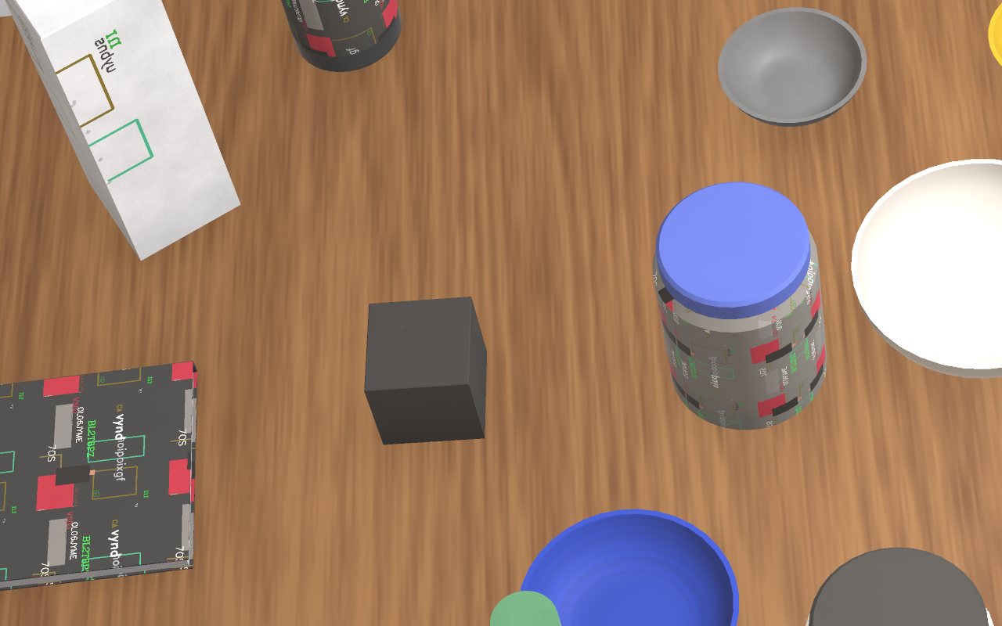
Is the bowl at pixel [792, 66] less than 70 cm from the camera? No
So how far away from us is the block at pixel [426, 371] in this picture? 144 cm
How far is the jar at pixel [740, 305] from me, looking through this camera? 136 cm
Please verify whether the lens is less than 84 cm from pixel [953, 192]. No
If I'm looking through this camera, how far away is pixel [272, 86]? 165 cm
